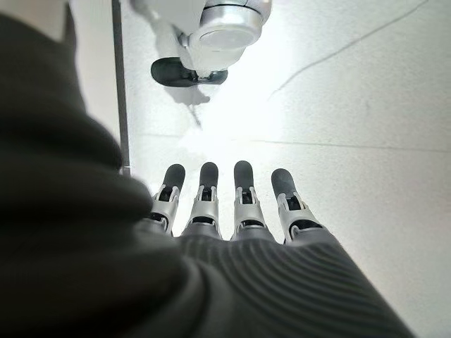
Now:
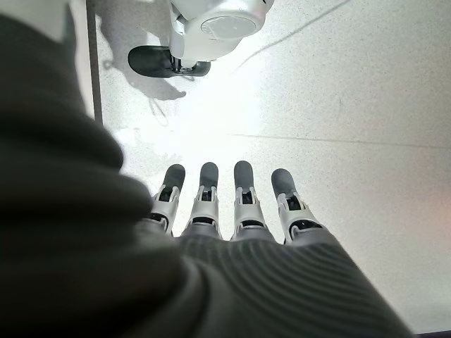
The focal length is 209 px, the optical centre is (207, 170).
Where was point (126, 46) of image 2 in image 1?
[149, 58]
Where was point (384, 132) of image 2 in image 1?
[419, 137]
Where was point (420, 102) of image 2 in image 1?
out of view
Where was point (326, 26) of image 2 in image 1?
[350, 27]
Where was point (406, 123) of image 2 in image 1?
[445, 128]
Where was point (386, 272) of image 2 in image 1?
[422, 291]
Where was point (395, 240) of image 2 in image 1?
[434, 257]
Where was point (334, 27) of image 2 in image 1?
[359, 28]
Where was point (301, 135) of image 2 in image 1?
[324, 141]
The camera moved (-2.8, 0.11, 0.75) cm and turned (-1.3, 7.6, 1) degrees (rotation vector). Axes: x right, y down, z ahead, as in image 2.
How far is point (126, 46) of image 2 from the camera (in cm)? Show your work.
Same point in image 1: (149, 58)
Lens distortion: small
Without the rotation = (149, 58) rotated by (1.3, -7.6, -1) degrees = (115, 47)
Shift in x = 115 - 126 = -11 px
Pixels from centre = 115 - 207 = -92 px
Depth = (focal length * move right - pixels from centre * move ahead) / shift = (209 * (-2.8) - (-92) * 0.75) / (-11) = (-585.2 - (-69)) / (-11) = -516.2 / (-11) = 46.9 cm
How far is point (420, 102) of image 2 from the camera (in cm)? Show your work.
Same point in image 1: out of view, so can't triangulate
Depth ≈ 57.4 cm
